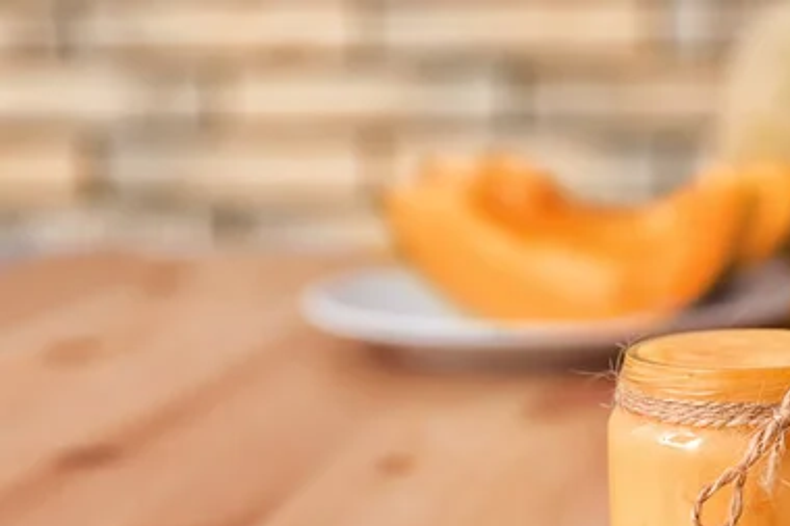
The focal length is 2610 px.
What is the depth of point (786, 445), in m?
0.66
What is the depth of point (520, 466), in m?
0.89
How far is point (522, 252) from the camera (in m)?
1.06
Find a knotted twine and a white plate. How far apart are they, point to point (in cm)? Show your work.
Knotted twine: at (766, 431), depth ≈ 65.6 cm
White plate: at (464, 333), depth ≈ 100.9 cm
Offset in the image plane ≈ 10.4 cm
Depth offset = 100.9 - 65.6 = 35.3 cm
Straight-line distance = √(offset in the image plane² + depth offset²) = √(10.4² + 35.3²) = 36.8 cm
